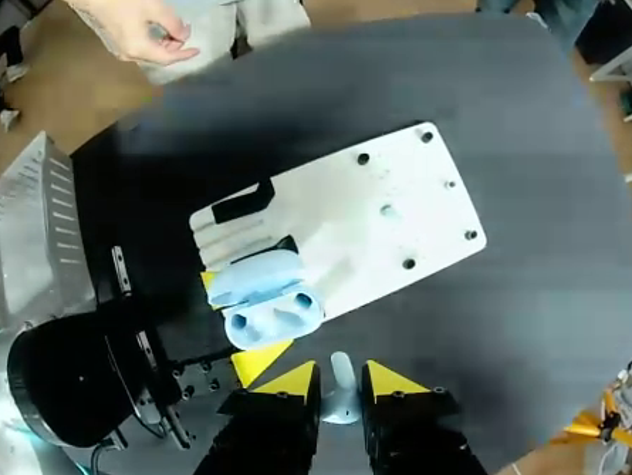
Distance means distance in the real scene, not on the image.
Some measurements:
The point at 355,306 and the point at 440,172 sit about 175 millimeters from each other.
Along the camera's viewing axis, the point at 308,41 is 342 millimeters out.
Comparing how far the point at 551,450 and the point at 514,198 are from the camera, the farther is the point at 551,450.
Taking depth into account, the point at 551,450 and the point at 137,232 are 1841 millimeters apart.
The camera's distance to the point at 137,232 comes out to 320 millimeters.
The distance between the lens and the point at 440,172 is 312 millimeters.
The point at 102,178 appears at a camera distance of 330 millimeters.
